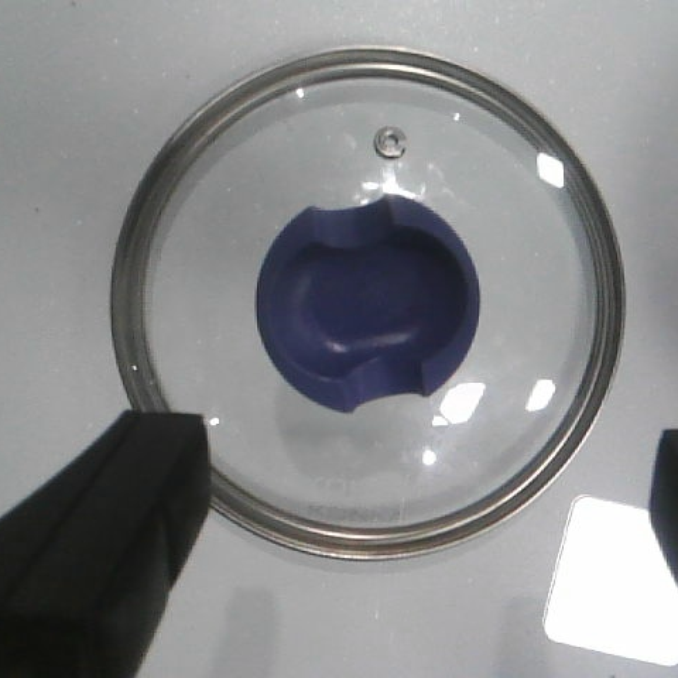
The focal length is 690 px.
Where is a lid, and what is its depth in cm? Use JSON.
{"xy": [369, 269], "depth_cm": 19.6}
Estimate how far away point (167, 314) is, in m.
0.240
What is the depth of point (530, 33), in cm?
24.7
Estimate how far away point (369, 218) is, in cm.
19.2
